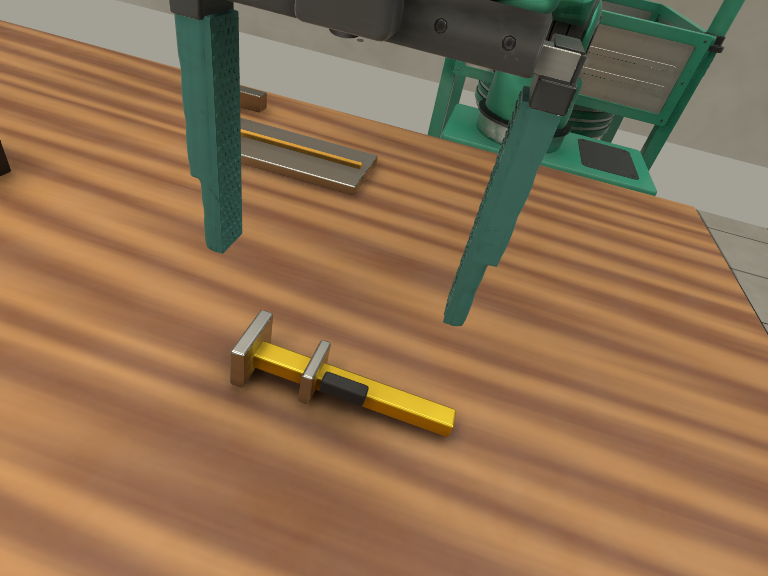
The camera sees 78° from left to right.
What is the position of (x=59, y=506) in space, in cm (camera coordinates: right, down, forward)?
(-16.7, 11.2, 24.2)

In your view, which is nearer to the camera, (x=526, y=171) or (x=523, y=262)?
(x=526, y=171)

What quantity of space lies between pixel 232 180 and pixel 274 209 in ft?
0.807

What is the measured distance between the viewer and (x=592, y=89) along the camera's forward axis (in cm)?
96.4

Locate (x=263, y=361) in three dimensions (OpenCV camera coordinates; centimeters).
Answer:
(-8.0, 4.9, 31.4)

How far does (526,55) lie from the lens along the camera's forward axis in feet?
0.527

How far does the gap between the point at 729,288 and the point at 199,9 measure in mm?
582

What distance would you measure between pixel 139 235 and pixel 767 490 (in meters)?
0.527

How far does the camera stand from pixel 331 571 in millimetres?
240

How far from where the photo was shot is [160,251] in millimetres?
410

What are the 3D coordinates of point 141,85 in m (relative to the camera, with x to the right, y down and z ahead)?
(-0.354, -0.296, 0.689)

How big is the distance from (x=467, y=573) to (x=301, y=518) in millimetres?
93

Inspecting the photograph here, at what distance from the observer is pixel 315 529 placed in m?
0.254

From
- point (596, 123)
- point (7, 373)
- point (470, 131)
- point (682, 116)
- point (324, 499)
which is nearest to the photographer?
point (324, 499)

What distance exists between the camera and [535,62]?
0.161 m

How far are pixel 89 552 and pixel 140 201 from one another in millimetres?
331

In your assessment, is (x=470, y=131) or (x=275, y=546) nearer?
(x=275, y=546)

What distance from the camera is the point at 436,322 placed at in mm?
400

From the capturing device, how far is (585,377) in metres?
0.379

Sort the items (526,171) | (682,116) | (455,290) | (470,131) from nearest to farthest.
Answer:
(526,171) < (455,290) < (470,131) < (682,116)

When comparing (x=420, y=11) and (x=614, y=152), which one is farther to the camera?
(x=614, y=152)

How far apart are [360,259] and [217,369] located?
0.177 metres

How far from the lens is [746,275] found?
228.2cm
